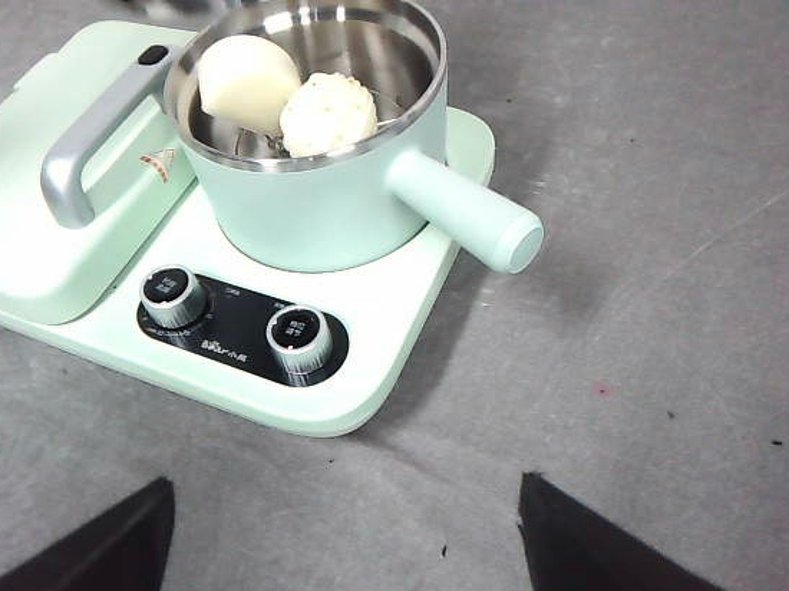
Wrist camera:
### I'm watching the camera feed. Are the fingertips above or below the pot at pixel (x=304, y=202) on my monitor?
below

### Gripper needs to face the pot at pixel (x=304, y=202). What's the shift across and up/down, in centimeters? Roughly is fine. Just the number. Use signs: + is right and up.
(-2, 2)

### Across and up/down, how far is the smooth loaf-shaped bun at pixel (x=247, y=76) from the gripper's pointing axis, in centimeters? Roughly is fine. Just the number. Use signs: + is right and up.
(-6, 8)

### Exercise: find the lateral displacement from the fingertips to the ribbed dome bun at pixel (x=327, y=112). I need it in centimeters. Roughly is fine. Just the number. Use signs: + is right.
-1

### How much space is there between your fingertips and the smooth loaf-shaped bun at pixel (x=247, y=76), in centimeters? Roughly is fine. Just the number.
30

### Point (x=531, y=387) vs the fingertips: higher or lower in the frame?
higher

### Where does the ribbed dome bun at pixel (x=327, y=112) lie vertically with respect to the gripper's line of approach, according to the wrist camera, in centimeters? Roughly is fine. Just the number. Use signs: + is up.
6

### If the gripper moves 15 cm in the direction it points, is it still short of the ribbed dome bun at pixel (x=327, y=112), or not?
yes

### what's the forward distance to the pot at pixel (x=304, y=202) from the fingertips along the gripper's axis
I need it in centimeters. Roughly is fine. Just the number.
23

